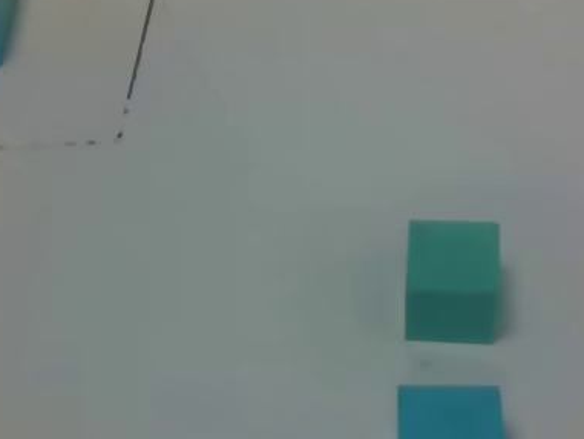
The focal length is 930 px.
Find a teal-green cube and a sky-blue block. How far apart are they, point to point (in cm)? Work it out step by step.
Teal-green cube: pixel (454, 255), depth ≈ 41.1 cm
Sky-blue block: pixel (451, 427), depth ≈ 35.7 cm
Difference in the image plane ≈ 6.9 cm
Depth difference = 41.1 - 35.7 = 5.4 cm
Total distance = √(difference in the image plane² + depth difference²) = √(6.9² + 5.4²) = 8.8 cm
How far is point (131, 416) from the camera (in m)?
0.417
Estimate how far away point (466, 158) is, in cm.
50.1
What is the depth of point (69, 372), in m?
0.436
